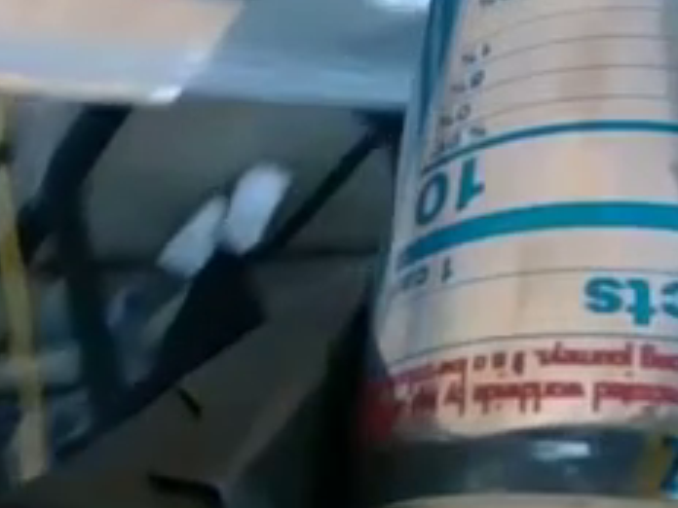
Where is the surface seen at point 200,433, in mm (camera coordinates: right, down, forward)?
(-9, 13, 72)

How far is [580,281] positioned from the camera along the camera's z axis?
0.258 feet

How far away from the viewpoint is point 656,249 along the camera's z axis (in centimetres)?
7.8

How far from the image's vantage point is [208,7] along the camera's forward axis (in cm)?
44.7

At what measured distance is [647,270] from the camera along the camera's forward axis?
7.7 cm

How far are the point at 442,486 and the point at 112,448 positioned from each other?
2.5 centimetres

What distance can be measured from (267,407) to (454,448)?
0.60 inches

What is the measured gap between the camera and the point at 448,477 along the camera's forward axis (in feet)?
0.26

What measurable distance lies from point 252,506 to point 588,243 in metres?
0.03

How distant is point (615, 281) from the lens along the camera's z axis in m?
0.08

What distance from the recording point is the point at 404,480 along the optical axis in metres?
0.08

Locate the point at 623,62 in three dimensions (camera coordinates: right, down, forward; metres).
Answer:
(0.027, -0.018, 0.087)

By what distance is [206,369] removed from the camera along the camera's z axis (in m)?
0.08

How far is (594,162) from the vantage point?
0.08 metres

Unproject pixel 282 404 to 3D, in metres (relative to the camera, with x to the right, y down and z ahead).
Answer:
(-0.004, 0.012, 0.078)

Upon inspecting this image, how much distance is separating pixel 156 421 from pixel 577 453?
32mm
